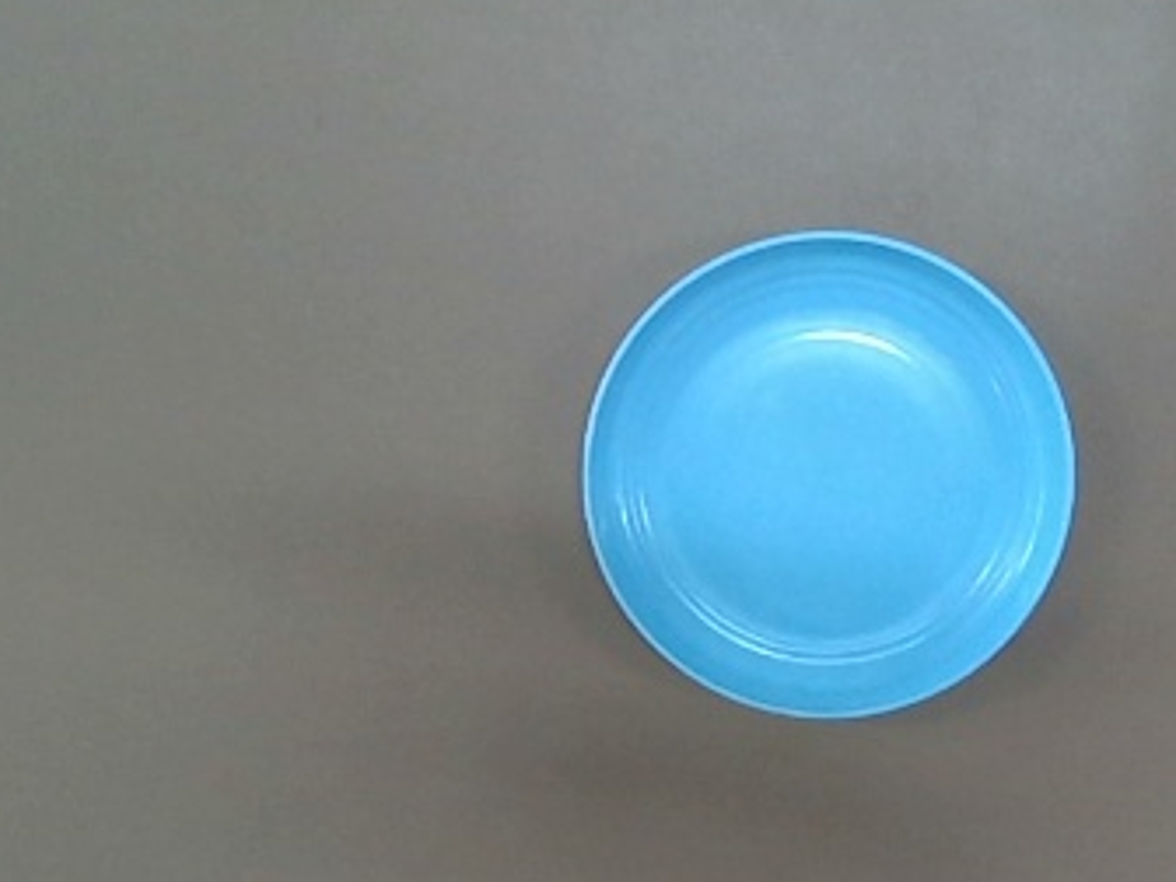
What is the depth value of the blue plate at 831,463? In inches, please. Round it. approximately 22 in
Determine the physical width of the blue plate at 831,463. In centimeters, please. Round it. approximately 20 cm
